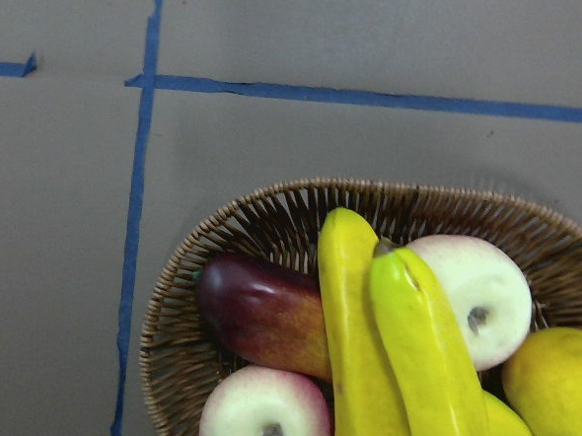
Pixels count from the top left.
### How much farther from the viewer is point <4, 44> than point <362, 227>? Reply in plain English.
6.8 cm.

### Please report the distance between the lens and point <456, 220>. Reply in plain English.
Close to 28.9 cm.

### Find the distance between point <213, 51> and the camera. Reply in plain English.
About 32.4 cm from the camera.

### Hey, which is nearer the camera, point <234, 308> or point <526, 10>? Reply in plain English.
Point <234, 308> sits closer.

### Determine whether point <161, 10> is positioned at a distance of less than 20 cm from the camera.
no

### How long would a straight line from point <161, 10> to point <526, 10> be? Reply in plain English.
roughly 25.3 cm

